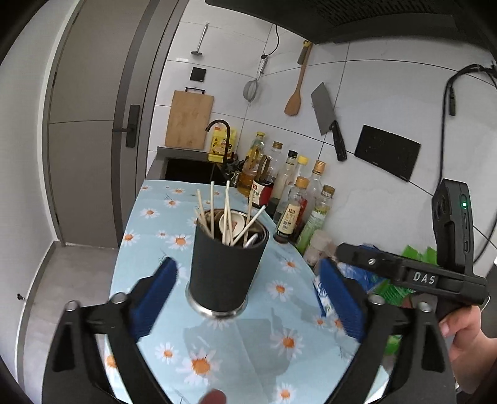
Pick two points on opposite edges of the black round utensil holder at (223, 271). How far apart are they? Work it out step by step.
Actual size ≈ 9.8 cm
Edges: (191, 262), (255, 272)
Size in the image = √((255 − 191)² + (272 − 262)²) = 65 px
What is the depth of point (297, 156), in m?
0.616
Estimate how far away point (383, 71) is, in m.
0.310
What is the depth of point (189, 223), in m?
0.527
